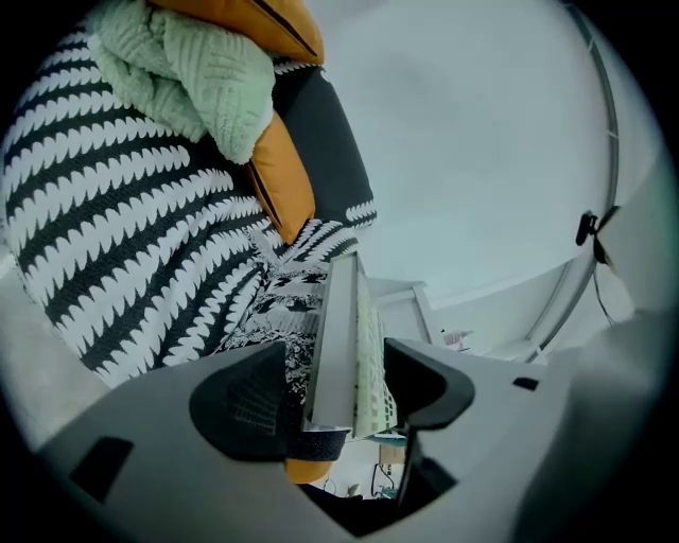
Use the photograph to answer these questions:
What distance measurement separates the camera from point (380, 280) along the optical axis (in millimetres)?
773

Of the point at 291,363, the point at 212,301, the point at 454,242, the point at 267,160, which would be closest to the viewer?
the point at 291,363

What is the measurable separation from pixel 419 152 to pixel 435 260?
46.9cm

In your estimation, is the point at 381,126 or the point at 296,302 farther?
the point at 381,126

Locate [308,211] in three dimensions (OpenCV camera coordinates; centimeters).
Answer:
(-8.3, -15.4, 42.5)

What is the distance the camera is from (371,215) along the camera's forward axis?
546 mm

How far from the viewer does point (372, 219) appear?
1.818 feet

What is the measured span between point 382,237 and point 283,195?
443mm

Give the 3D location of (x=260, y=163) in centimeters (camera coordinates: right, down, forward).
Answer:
(-16.5, -21.9, 28.4)

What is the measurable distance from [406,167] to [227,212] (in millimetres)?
570

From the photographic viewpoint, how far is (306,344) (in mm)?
168

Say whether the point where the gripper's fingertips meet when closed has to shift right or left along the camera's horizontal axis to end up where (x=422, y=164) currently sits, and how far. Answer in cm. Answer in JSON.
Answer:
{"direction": "right", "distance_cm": 29.5}

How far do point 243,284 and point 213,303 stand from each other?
0.06 meters

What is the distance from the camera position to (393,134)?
43.5cm

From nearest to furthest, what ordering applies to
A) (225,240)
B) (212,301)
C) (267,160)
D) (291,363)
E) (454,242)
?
(291,363)
(212,301)
(225,240)
(267,160)
(454,242)

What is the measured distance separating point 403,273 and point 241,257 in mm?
684

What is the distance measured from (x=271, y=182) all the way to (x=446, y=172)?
59.8 centimetres

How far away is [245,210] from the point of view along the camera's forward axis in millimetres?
301

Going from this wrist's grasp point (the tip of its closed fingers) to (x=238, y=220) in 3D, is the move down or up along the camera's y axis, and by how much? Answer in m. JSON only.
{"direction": "up", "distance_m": 0.146}

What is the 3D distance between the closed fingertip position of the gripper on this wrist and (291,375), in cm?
8.6

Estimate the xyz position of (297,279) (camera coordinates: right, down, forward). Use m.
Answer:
(-0.071, 0.022, 0.274)

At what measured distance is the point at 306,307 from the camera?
0.21m

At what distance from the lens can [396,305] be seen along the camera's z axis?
2.411ft

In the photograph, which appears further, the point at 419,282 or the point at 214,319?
the point at 419,282

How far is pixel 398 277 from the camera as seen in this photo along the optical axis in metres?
0.75

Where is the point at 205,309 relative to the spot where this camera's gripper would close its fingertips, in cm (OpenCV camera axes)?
(-18.8, 0.4, 6.6)

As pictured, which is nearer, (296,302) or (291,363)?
(291,363)
